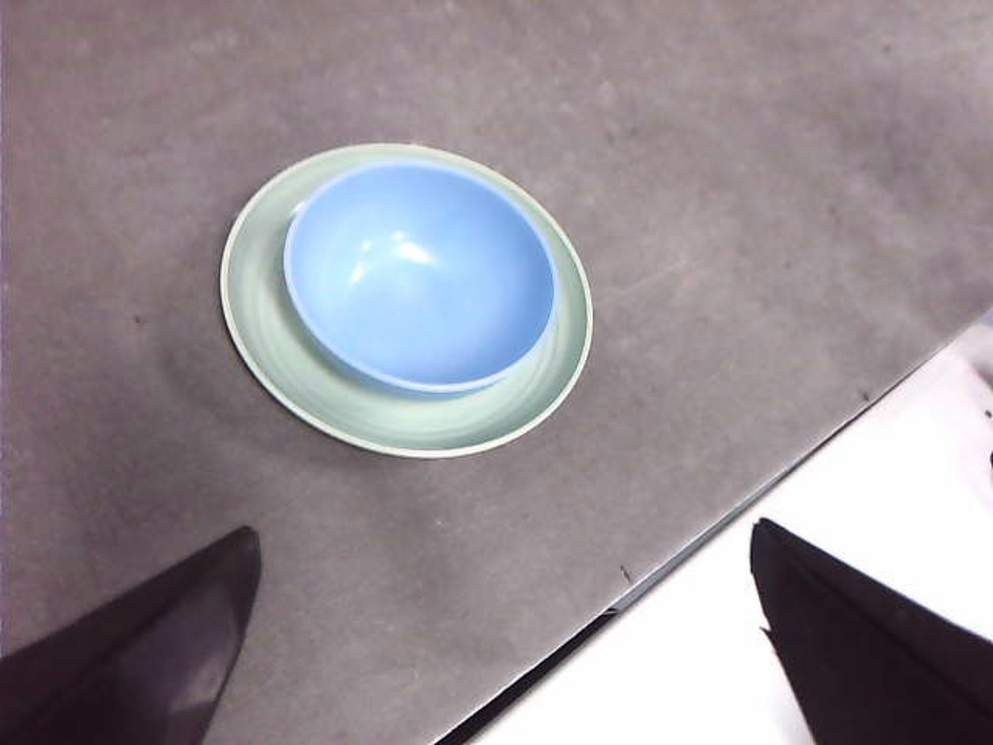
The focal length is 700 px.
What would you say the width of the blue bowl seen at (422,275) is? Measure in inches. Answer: 5.3
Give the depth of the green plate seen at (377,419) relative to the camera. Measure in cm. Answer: 35.7
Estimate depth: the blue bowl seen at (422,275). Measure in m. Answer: 0.408
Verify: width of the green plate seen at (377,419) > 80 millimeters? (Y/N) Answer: Y
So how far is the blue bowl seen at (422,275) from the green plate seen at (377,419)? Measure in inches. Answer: 3.8
